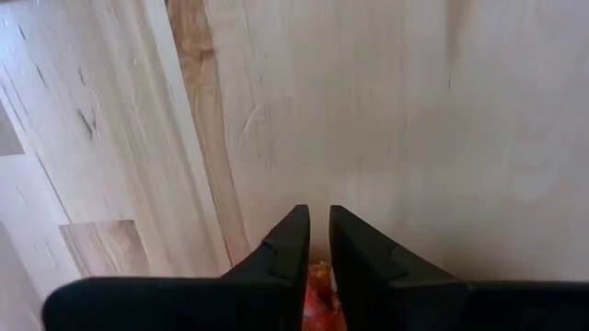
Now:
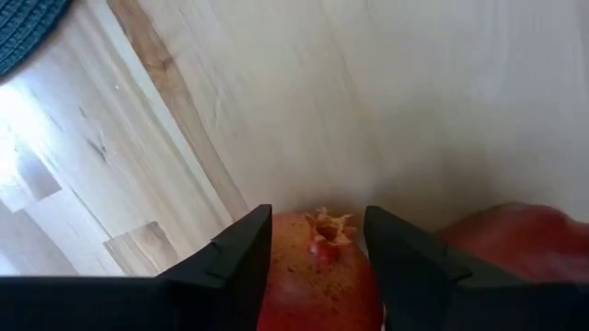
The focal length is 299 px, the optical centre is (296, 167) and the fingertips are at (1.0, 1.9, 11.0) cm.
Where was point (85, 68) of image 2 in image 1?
[101, 25]
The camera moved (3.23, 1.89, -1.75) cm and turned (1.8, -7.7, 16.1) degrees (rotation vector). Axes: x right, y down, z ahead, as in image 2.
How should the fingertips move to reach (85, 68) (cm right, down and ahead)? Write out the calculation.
Match in image 1: (101, 25)
Lens distortion: small
Corrected for the turn = (101, 25) rotated by (-1.8, 7.7, -16.1) degrees = (129, 96)
Shift in x = 129 - 85 = 44 px
Pixels from centre = 129 - 296 = -167 px
Depth = (focal length * move right - pixels from centre * move ahead) / shift = (299 * 3.23 - (-167) * (-1.75)) / 44 = (965.77 - 292.25) / 44 = 673.52 / 44 = 15.3 cm
Right of the camera: about -11.0 cm
Down from the camera: about -5.2 cm
Offset = (right, down, depth) - fingertips = (-11.0, -5.2, 15.3) - (1.0, 1.9, 11.0) = (-12.0, -7.1, 4.3) cm
Would closing now pinch that exact spot? no
